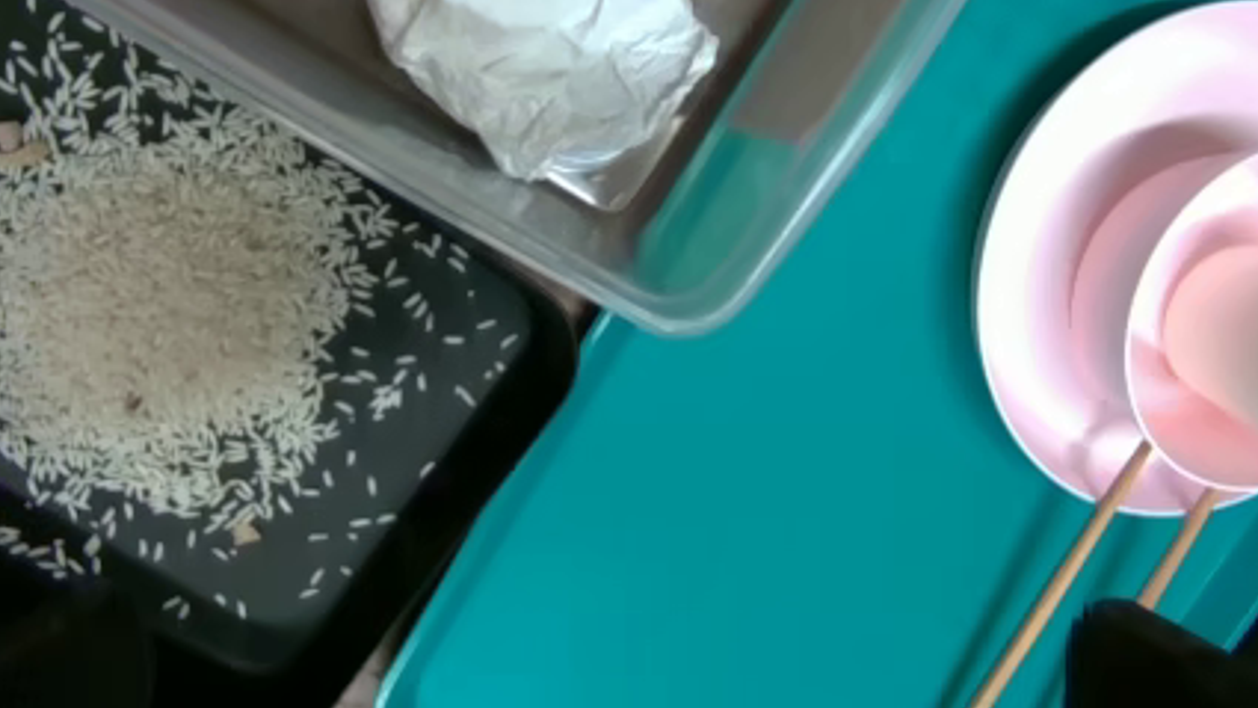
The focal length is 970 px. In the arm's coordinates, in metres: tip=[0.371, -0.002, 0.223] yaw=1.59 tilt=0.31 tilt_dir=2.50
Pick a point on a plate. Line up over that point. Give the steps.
Plate: pixel (1055, 324)
Where the gripper would land: (476, 252)
Offset right in the image ≈ 0.202 m
Offset up in the image ≈ -0.028 m
Image right, in the arm's axes = (cos(yaw), sin(yaw)) = (cos(1.59), sin(1.59)) = (-0.019, 1.000)
Image up, in the arm's axes = (-sin(yaw), cos(yaw)) = (-1.000, -0.019)
Move = offset right · image right + offset up · image up = 0.202 · (-0.019, 1.000) + (-0.028) · (-1.000, -0.019) = (0.024, 0.203) m
Target = tip + move = (0.371, -0.002) + (0.024, 0.203) = (0.395, 0.201) m
Length of the move = √(0.024² + 0.203²) = 0.204 m
Lined up before the move (within 0.02 m)? 0.204 ≥ 0.02, so no
